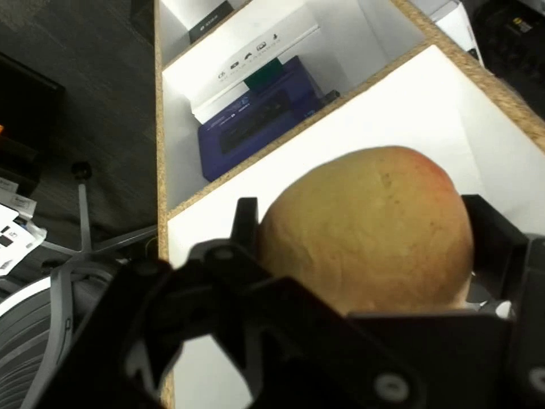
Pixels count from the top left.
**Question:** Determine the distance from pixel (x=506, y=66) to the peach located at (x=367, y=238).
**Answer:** Approximately 181.7 cm.

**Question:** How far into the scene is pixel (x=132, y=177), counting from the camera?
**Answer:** Approximately 184.0 cm.

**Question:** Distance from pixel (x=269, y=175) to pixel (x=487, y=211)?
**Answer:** approx 26.9 cm

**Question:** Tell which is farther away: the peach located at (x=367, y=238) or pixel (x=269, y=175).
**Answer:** It would be pixel (x=269, y=175).

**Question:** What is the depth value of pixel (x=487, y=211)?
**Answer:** Close to 13.8 cm.

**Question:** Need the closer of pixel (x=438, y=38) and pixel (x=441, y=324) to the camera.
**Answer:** That's pixel (x=441, y=324).

